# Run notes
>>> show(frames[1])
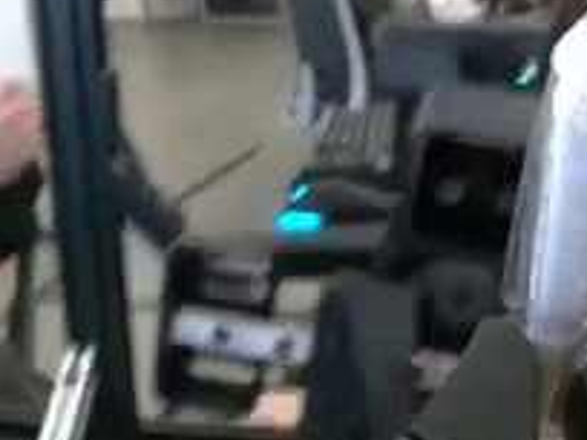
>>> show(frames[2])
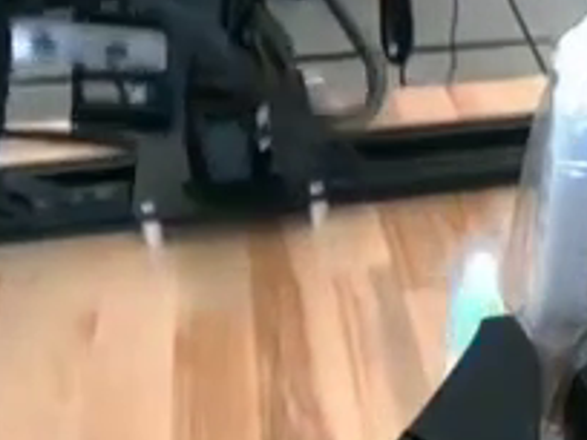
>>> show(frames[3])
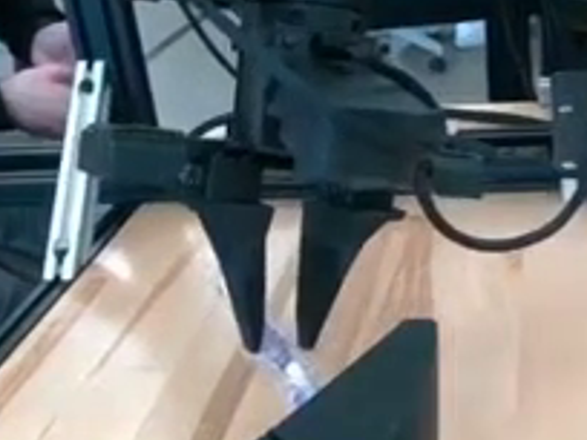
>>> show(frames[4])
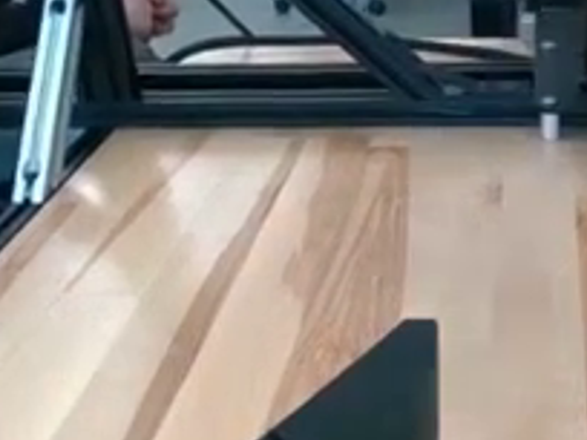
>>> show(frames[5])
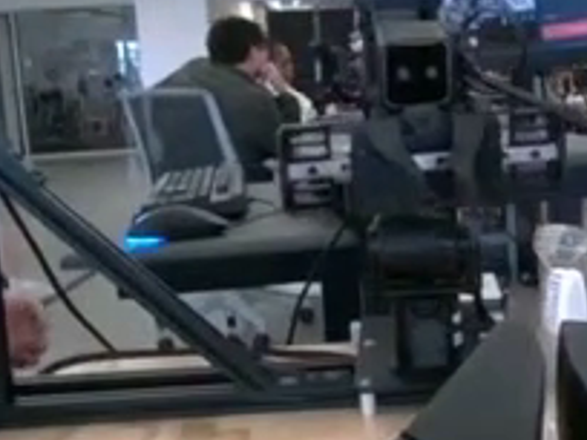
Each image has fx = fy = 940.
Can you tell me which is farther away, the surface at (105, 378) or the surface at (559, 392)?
surface at (105, 378)
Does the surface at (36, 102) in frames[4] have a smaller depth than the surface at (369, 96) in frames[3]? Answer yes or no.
No.
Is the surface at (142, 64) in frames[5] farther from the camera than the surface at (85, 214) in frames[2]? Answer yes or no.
Yes.
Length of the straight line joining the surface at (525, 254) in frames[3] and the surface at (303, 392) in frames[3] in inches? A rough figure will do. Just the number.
7
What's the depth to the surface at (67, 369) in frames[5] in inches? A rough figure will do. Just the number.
37
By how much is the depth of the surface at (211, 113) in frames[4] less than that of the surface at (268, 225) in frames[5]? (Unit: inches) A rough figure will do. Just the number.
23
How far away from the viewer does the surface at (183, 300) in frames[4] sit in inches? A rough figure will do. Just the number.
19
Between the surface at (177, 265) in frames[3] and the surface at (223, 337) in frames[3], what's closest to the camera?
surface at (223, 337) in frames[3]
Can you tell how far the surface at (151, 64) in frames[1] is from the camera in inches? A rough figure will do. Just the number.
208
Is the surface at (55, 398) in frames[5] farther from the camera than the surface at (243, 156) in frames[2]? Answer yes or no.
Yes.
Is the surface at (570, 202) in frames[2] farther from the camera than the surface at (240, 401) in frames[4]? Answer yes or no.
No.
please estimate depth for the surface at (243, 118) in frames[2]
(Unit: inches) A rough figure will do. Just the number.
24
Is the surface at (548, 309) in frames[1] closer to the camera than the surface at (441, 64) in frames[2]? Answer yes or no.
Yes.
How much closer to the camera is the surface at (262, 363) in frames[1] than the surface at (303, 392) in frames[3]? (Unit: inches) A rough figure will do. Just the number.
6
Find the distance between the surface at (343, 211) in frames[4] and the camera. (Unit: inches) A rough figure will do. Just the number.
22
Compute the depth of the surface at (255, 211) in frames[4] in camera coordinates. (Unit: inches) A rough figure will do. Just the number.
22
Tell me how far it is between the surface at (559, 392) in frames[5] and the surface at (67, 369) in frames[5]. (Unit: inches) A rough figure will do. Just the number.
34
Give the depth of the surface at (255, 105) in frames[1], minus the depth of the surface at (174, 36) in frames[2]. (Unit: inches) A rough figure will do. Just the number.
185
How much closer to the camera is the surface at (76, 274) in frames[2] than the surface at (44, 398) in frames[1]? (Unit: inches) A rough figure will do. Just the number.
7
